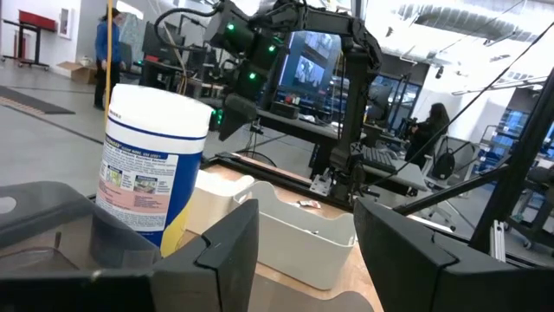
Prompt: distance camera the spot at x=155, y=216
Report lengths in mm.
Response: 317 mm

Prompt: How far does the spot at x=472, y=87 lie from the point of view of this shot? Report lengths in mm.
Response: 4809 mm

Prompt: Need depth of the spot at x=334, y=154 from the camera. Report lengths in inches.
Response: 29.8 in

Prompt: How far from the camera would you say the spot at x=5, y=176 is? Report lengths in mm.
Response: 1882 mm

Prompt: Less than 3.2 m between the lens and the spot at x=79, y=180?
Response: Yes

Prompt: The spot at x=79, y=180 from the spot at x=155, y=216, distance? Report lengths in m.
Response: 2.259 m

